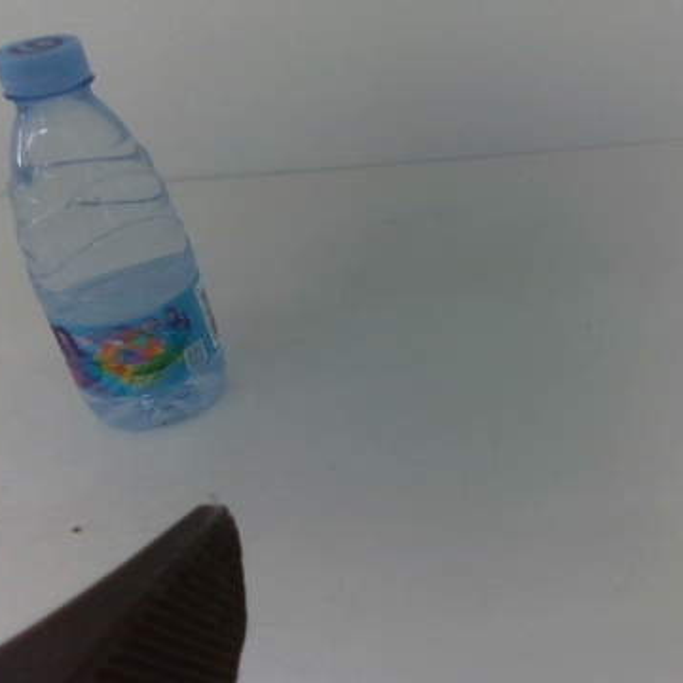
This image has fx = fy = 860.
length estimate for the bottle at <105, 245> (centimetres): 16.2
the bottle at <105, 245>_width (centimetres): 5.9
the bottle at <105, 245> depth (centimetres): 33.5
